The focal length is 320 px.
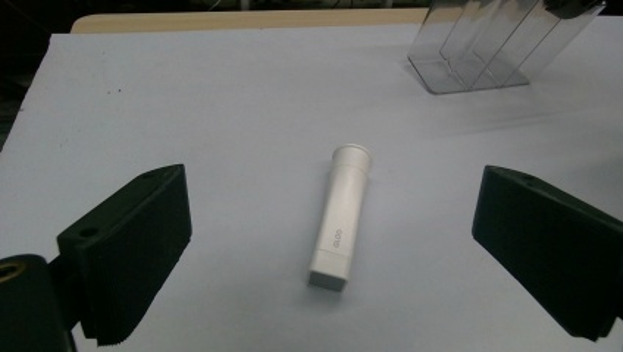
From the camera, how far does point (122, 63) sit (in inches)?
10.83

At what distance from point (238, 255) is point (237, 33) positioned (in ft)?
0.844

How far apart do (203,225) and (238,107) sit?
0.110 metres

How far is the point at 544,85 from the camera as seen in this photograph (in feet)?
1.100

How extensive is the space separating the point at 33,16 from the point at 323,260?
1303 millimetres

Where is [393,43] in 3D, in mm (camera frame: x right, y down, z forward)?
(94, -150, 360)

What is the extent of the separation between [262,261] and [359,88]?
189 millimetres

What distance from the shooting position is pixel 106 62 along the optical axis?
0.273 metres

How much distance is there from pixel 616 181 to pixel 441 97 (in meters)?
0.148

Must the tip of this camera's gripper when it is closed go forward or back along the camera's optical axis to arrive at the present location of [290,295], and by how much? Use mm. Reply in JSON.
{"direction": "forward", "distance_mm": 48}

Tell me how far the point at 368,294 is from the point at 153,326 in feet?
0.341

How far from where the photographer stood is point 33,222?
0.553 feet

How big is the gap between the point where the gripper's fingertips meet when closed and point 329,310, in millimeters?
75

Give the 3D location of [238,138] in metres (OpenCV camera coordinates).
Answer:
(-0.051, -0.027, 0.230)

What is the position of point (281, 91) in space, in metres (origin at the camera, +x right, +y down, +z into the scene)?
(-0.025, -0.072, 0.275)

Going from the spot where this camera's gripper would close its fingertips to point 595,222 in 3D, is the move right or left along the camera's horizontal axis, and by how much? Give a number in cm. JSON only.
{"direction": "right", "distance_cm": 4.6}

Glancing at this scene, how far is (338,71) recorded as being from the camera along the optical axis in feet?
1.012

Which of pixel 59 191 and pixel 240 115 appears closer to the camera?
pixel 59 191

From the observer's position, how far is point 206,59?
0.966ft

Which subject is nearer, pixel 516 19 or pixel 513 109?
pixel 516 19

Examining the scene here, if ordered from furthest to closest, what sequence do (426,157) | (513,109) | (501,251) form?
1. (513,109)
2. (426,157)
3. (501,251)

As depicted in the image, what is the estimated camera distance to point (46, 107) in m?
0.227

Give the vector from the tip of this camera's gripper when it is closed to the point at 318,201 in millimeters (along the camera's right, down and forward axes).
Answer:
(-6, 10, 89)

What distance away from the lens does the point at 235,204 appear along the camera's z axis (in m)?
0.192

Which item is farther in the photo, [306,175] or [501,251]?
[306,175]

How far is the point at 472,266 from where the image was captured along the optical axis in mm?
183

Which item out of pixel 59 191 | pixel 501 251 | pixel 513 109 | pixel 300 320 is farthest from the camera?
pixel 513 109
